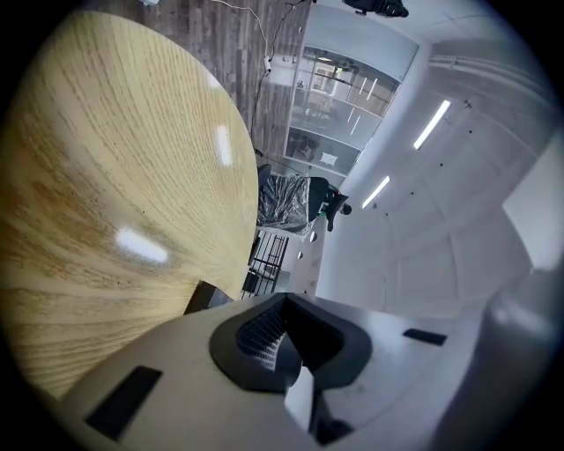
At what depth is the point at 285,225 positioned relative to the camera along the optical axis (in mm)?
1167

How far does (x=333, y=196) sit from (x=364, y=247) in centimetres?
415.9

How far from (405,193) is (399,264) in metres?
2.140

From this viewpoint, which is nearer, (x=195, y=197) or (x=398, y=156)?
(x=195, y=197)

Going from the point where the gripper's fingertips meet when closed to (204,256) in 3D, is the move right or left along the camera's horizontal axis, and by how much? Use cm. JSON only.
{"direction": "left", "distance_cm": 11.8}

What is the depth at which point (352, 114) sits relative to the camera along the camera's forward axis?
9.572 feet

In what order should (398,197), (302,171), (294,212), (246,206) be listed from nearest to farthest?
(246,206) → (294,212) → (398,197) → (302,171)

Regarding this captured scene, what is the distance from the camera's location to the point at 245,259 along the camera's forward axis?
0.428 metres

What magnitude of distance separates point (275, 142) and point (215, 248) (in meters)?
3.642

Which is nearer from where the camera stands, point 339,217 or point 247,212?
point 247,212

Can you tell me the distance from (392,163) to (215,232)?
5363 millimetres

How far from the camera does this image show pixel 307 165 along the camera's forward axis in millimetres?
4889

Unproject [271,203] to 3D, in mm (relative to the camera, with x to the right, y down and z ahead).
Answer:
(-93, -183, 1012)

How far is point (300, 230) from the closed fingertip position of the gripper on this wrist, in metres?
1.116

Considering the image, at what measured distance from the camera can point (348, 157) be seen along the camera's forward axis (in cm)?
409.6

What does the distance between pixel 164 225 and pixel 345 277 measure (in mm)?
4908

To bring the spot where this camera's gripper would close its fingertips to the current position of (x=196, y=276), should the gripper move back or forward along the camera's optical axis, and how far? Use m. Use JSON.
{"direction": "forward", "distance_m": 0.043}

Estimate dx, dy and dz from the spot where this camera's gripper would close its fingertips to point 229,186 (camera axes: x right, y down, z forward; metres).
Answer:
(-0.086, -0.112, 0.070)

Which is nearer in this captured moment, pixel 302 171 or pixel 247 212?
pixel 247 212

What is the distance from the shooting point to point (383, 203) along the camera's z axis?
400.4 centimetres

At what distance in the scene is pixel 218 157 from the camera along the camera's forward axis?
5.11 inches

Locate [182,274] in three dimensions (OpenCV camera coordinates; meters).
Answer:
(-0.114, 0.054, 0.124)

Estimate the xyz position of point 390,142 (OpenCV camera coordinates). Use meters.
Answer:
(3.340, -2.648, 3.065)

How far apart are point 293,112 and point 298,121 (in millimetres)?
338

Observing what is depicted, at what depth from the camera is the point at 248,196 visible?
28.0 cm

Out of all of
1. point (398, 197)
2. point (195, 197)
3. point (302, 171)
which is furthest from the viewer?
point (302, 171)

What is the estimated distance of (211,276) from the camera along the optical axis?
0.201m
